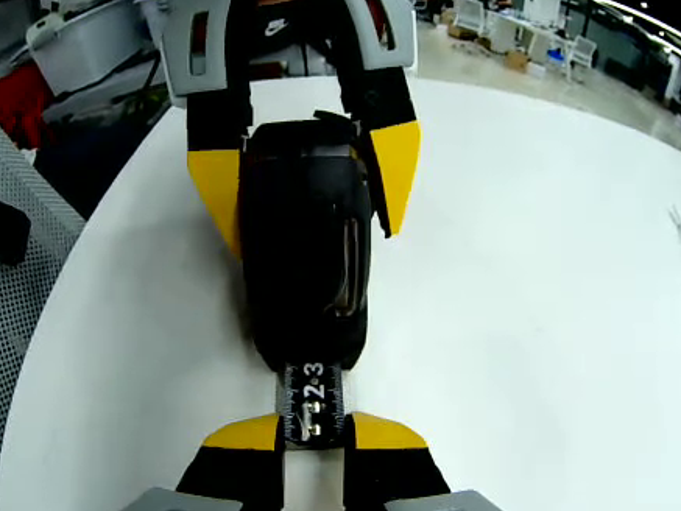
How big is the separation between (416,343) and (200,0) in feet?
0.563

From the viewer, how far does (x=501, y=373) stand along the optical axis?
0.438 ft

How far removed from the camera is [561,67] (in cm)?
305.4

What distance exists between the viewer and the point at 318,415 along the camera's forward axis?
0.114m

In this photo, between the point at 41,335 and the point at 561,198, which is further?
the point at 561,198

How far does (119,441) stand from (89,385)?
35 millimetres

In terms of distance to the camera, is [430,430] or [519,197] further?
[519,197]

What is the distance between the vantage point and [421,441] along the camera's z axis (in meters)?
0.080

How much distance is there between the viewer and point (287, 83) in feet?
1.384

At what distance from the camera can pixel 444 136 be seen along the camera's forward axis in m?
0.290

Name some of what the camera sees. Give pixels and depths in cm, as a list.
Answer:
- case (304, 243): 10.9 cm

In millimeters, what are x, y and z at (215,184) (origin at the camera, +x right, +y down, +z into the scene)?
(-47, -27, 118)

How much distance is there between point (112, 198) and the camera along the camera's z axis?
22.0 centimetres

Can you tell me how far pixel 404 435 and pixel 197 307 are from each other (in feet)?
0.386

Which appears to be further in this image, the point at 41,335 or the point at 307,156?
the point at 41,335

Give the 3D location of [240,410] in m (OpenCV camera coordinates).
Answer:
(-0.040, 0.064, 0.121)

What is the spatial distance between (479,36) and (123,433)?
4.704 meters

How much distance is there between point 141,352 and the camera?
0.134 meters
